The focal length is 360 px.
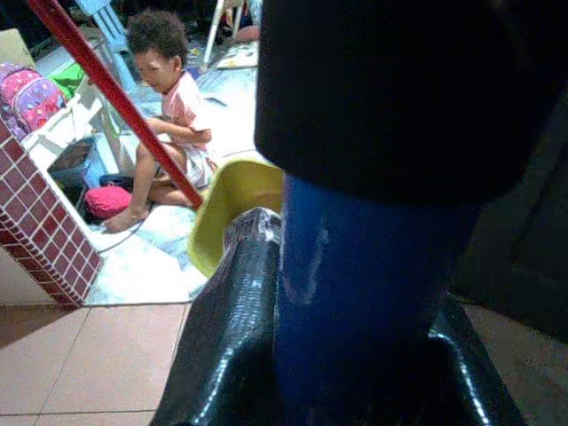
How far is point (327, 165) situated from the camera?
47 mm

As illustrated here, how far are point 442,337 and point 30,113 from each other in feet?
4.082

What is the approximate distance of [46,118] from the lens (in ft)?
3.501

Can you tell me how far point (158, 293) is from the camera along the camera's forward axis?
1.078 metres

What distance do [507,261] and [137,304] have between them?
97.3 centimetres

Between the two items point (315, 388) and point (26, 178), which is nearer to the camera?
point (315, 388)

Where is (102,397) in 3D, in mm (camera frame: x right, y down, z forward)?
(-441, 461, 875)

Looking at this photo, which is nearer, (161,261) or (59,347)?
(59,347)

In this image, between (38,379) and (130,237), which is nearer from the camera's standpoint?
(38,379)

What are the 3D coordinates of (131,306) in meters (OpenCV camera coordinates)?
(-0.444, 0.289, 1.053)

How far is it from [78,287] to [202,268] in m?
0.703

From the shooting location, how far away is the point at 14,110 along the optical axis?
983mm

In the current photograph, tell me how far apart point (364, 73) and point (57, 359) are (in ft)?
3.859

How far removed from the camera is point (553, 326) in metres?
0.838

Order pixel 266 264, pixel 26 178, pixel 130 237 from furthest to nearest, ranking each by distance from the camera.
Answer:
pixel 130 237 > pixel 26 178 > pixel 266 264

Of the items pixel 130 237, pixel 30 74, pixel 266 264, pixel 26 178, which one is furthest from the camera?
pixel 130 237

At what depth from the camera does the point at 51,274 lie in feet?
3.177

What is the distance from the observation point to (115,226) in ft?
4.279

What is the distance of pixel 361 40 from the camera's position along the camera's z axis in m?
0.040

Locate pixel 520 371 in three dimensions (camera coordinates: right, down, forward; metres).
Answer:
(0.537, 0.373, 0.821)

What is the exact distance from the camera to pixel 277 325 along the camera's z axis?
0.056 m

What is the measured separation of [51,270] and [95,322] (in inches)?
7.58

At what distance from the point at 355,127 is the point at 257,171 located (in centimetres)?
65.2
